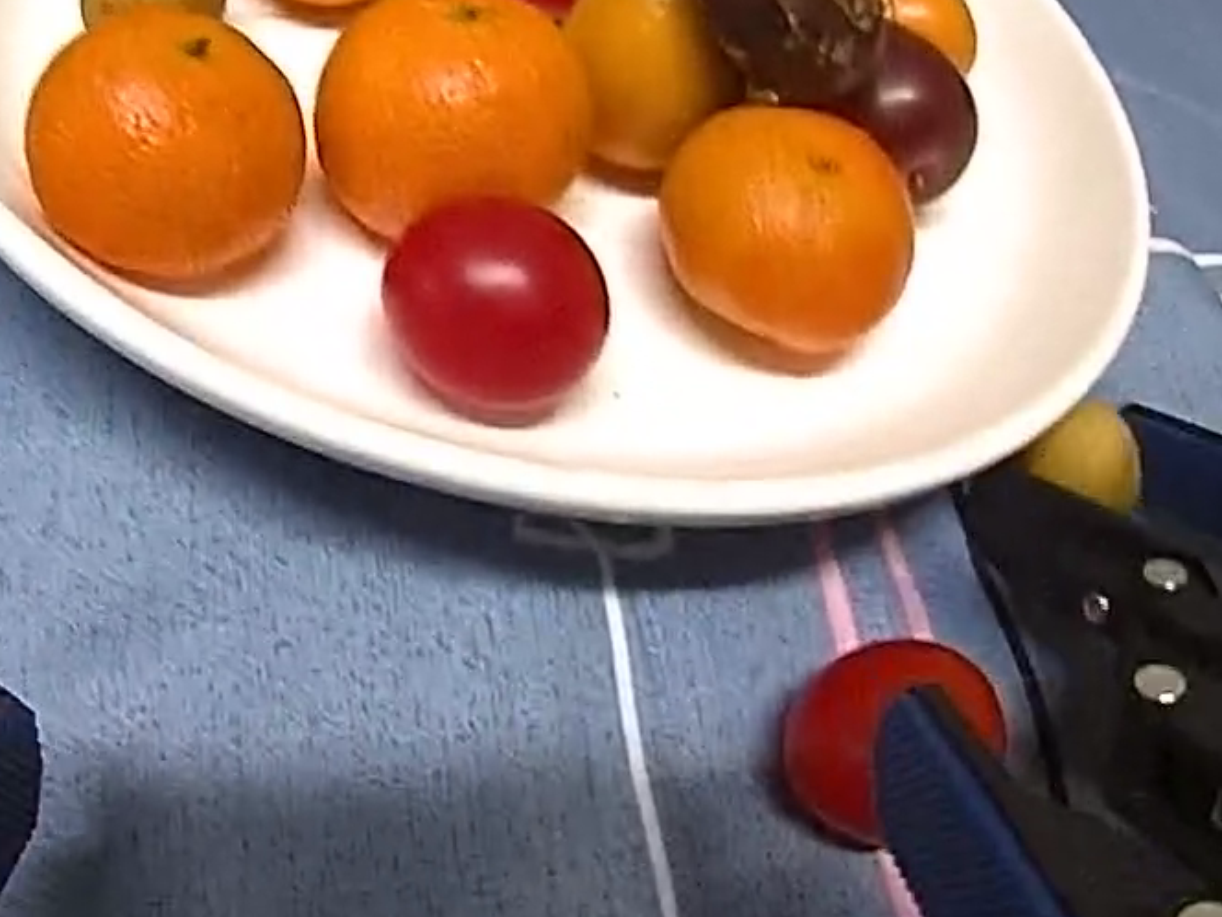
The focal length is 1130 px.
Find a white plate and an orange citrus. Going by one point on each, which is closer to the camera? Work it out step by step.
White plate: pixel (1026, 286), depth ≈ 19.7 cm
Orange citrus: pixel (157, 135), depth ≈ 15.3 cm
Depths: 15.3 < 19.7
Answer: orange citrus
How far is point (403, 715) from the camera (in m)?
0.151
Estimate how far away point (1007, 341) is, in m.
0.186
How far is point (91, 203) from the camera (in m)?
0.155
